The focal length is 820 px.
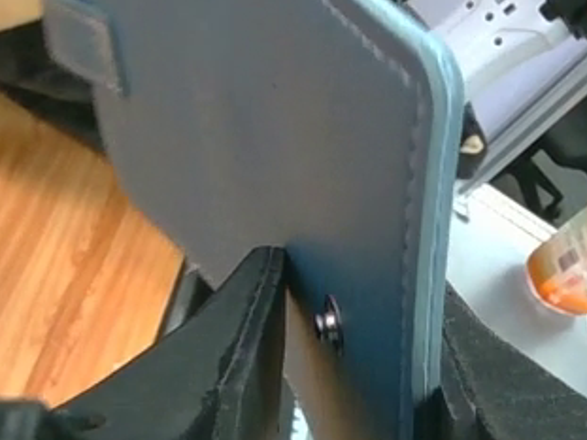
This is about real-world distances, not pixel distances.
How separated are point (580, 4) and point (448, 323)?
1.503 feet

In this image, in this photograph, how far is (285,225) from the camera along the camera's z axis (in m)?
0.137

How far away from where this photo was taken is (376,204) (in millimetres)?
104

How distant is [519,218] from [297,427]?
525mm

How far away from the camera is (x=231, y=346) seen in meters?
0.099

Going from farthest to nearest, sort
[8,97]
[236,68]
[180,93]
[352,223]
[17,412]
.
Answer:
[8,97] → [180,93] → [236,68] → [352,223] → [17,412]

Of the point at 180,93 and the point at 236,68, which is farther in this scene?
the point at 180,93

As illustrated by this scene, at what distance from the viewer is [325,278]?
4.94 inches

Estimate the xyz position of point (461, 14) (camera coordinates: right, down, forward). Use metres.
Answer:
(0.114, -0.139, 0.537)

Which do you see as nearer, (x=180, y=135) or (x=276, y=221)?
(x=276, y=221)

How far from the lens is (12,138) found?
0.646 meters

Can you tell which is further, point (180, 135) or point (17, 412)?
point (180, 135)

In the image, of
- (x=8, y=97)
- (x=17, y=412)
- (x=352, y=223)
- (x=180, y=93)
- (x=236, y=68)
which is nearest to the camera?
(x=17, y=412)

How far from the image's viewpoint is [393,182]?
0.098m

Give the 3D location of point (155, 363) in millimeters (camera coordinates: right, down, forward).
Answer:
(-15, 16, 94)

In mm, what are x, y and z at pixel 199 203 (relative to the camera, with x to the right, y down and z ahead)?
(-19, -4, 166)

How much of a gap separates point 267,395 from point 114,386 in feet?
0.092

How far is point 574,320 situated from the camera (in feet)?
3.200

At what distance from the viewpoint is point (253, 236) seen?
0.498 ft

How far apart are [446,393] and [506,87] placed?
2.785 feet

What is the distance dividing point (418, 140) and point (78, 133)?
2.017 ft

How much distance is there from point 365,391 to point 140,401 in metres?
0.045

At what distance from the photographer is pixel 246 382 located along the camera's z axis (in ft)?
0.301
